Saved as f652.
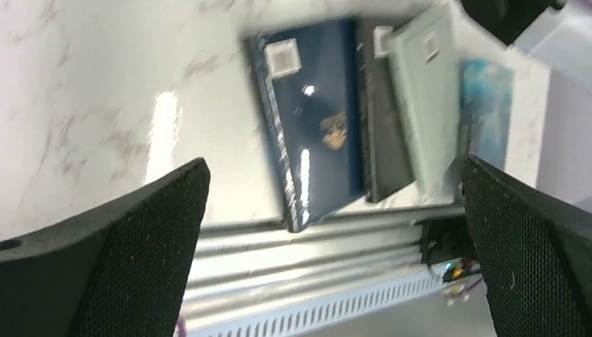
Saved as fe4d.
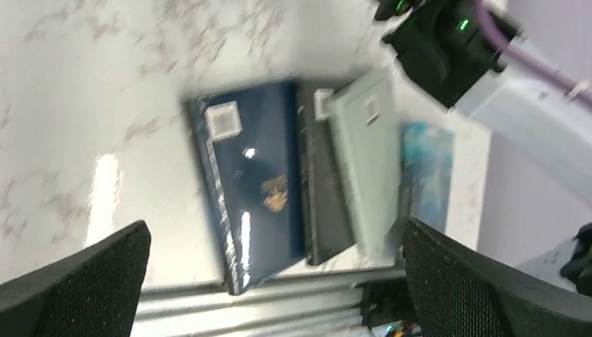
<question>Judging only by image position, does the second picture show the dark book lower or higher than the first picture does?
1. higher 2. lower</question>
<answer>2.</answer>
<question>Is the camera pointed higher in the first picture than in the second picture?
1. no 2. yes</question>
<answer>1.</answer>
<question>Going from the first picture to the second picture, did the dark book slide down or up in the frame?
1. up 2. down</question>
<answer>2.</answer>
